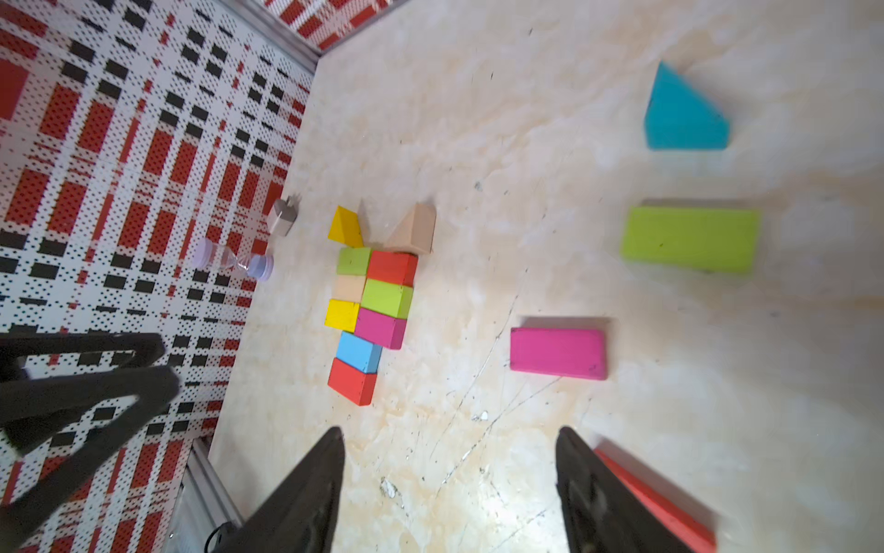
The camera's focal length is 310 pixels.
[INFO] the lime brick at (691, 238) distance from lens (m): 0.171
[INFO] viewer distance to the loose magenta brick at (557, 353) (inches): 7.9
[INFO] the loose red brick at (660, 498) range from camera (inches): 6.4
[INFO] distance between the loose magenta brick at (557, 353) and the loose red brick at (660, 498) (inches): 3.3
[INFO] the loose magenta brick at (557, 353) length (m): 0.060
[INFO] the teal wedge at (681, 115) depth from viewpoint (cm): 17.5
